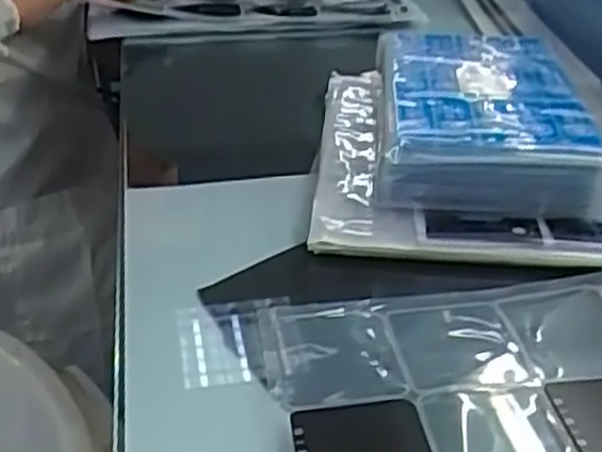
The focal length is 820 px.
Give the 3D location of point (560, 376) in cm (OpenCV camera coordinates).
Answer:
(10.8, 6.3, 33.3)

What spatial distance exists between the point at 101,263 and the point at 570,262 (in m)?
0.584

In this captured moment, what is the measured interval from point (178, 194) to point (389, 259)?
0.145 meters

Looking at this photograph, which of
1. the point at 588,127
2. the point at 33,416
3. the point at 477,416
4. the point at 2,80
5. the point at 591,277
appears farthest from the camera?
the point at 2,80

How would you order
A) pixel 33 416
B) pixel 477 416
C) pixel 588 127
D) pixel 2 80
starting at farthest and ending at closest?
pixel 2 80 → pixel 33 416 → pixel 588 127 → pixel 477 416

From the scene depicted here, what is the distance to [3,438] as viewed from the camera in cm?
70.1

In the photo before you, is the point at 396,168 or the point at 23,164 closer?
the point at 396,168

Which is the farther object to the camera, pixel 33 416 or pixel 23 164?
pixel 23 164

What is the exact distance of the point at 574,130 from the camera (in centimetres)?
43.2

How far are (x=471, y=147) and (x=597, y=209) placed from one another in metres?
0.074

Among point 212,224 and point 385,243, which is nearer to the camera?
point 385,243

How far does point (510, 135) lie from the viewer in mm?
426

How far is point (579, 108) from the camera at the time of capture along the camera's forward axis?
44.9 cm

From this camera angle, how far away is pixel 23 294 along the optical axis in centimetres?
87.1

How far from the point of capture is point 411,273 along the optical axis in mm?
408

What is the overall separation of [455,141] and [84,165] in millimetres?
550

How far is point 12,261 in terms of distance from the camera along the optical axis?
855mm

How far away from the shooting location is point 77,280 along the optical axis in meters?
0.873

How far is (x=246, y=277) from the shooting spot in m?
0.420

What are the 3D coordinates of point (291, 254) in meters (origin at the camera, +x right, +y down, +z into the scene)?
(-0.005, 0.015, 0.431)

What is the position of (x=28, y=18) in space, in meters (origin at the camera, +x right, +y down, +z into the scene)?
(-0.255, -0.194, 0.776)

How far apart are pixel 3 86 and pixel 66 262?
0.188 metres

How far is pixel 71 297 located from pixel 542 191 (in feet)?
1.954
